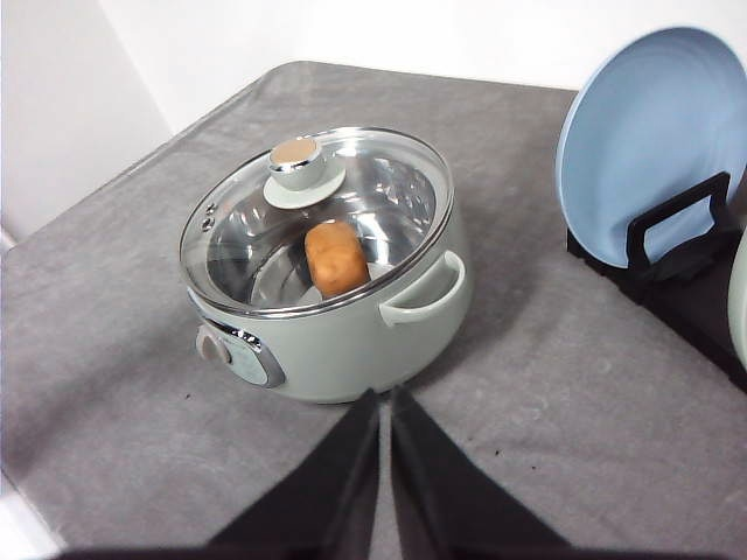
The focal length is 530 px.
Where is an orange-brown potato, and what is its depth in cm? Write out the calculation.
Location: (335, 257)
Edges: (309, 264), (362, 251)
Apparent size = sqrt((362 - 309)^2 + (264 - 251)^2) = 55 px
Physical size ≈ 4.9 cm
Depth = focal length * physical size / apparent size = 530 * 4.9 / 55 = 47.2 cm
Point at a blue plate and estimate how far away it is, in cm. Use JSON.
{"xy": [655, 125], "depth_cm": 46.6}
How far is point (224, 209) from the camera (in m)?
0.485
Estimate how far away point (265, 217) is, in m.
0.510
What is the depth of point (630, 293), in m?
0.480
